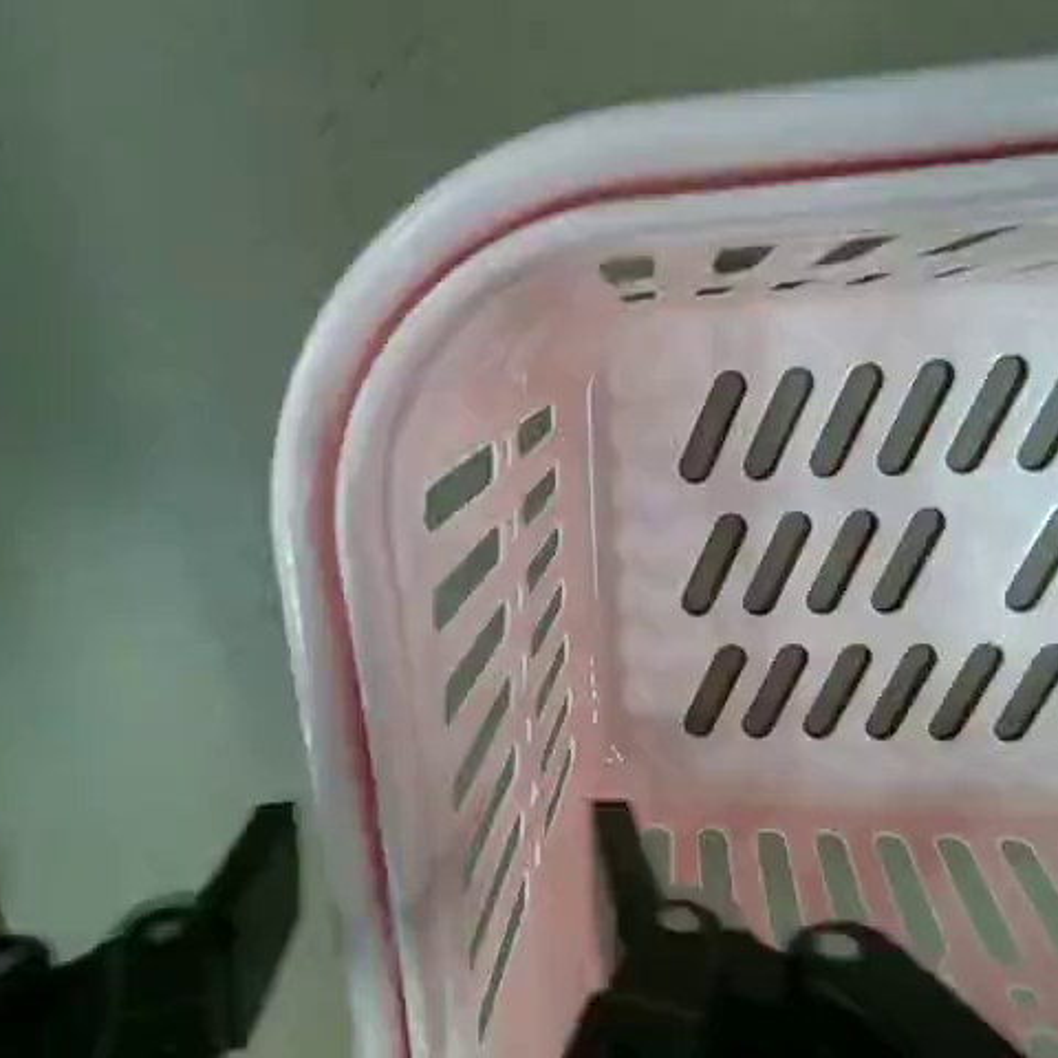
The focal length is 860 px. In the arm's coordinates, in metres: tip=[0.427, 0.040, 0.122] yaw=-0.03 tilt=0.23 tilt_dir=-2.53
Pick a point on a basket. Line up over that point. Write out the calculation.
Basket: at (737, 457)
Where the gripper would land: (449, 831)
Offset right in the picture ≈ 0.058 m
Offset up in the picture ≈ 0.051 m
Picture right, in the arm's axes = (cos(yaw), sin(yaw)) = (cos(-0.03), sin(-0.03)) = (1.000, -0.030)
Picture up, in the arm's axes = (-sin(yaw), cos(yaw)) = (0.030, 1.000)
Move = offset right × picture right + offset up × picture up = 0.058 × (1.000, -0.030) + 0.051 × (0.030, 1.000) = (0.060, 0.049) m
New position = tip + move = (0.427, 0.040) + (0.060, 0.049) = (0.487, 0.089) m
Length of the move = √(0.060² + 0.049²) = 0.077 m
Lined up to begin with (within 0.02 m)? 0.077 ≥ 0.02, so no
